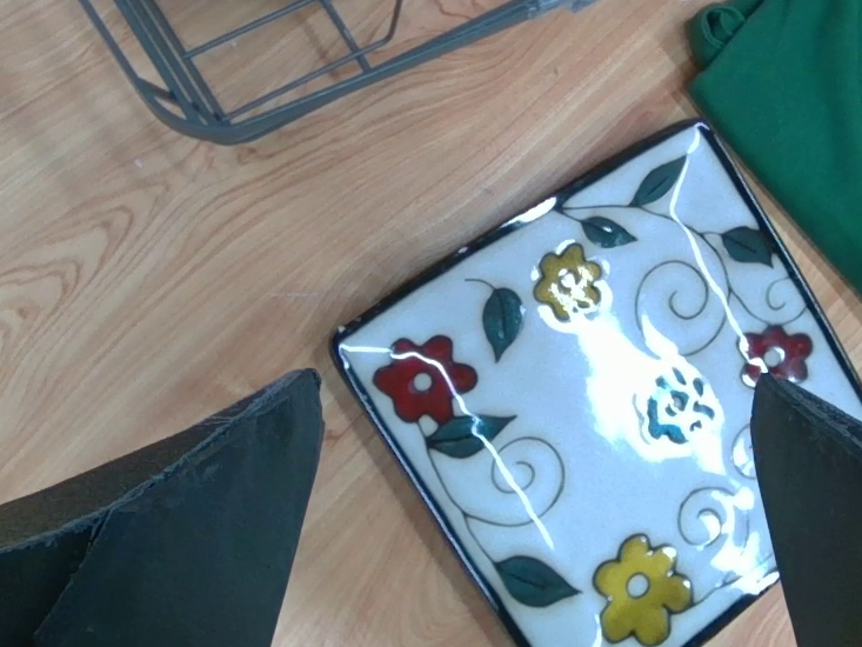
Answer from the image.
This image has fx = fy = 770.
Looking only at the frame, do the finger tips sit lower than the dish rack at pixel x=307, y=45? Yes.
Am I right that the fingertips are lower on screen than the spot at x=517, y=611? No.
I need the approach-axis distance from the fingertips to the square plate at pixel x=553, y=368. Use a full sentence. Along the gripper's pointing direction, the square plate at pixel x=553, y=368 lies ahead of the fingertips by 12.1 cm.
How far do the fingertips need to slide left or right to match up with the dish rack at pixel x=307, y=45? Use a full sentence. The side-to-side move that centers the gripper on the dish rack at pixel x=307, y=45 is 10.5 cm left.
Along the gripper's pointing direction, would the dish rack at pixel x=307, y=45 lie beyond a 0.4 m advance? no
